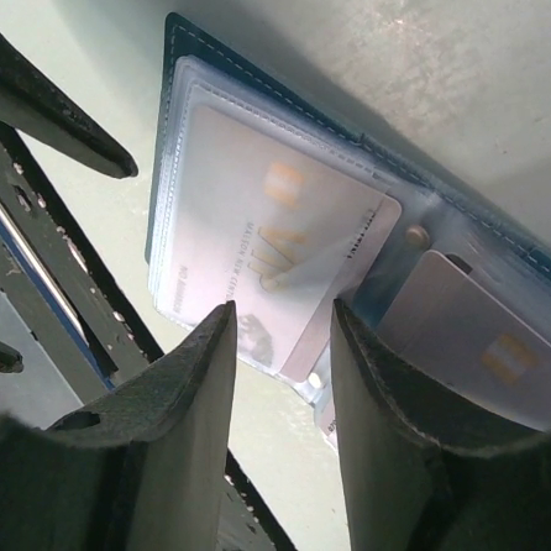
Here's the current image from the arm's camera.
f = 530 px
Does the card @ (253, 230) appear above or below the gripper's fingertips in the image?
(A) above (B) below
A
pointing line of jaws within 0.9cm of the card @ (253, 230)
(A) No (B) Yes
A
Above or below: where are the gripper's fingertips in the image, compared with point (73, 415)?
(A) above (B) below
A
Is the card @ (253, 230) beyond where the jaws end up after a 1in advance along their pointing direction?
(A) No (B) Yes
A
